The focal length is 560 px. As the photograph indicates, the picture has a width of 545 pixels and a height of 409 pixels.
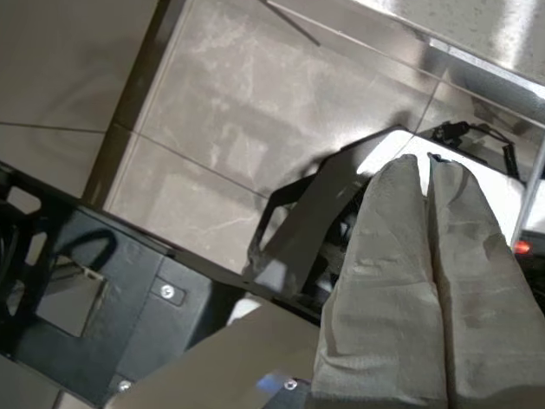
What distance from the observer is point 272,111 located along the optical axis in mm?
1215

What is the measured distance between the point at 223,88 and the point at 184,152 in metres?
0.17

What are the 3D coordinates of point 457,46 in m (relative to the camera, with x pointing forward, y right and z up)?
(0.353, 0.122, 0.104)

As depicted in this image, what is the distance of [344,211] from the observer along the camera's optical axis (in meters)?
0.94

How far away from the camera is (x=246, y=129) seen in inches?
49.05

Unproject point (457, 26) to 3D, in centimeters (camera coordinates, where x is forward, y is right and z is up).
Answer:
(35.2, 12.2, 11.7)

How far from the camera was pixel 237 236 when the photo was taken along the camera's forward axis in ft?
4.24

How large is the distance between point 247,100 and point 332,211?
1.307 ft

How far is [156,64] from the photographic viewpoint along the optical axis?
4.299ft

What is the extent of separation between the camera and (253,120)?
123.6 cm

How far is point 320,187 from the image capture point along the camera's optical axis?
38.55 inches

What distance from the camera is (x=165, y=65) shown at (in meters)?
1.30

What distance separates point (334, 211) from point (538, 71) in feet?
2.06

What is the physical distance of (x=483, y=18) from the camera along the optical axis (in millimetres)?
346

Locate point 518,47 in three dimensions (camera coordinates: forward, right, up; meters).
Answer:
(0.339, 0.158, 0.102)

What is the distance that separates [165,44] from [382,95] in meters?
0.51
